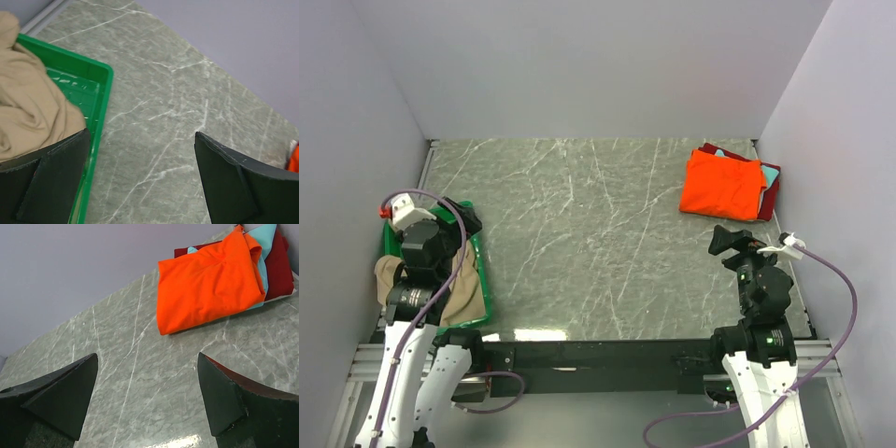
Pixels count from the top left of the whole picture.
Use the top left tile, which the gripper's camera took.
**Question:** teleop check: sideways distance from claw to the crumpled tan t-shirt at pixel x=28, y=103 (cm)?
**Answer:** 19 cm left, approximately.

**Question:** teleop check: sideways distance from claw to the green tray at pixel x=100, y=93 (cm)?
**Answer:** 10 cm left, approximately.

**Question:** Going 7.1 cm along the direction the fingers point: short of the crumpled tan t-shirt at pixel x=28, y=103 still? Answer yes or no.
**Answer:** Yes.

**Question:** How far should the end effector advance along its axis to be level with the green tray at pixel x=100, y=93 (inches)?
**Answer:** Around 8 in to go.

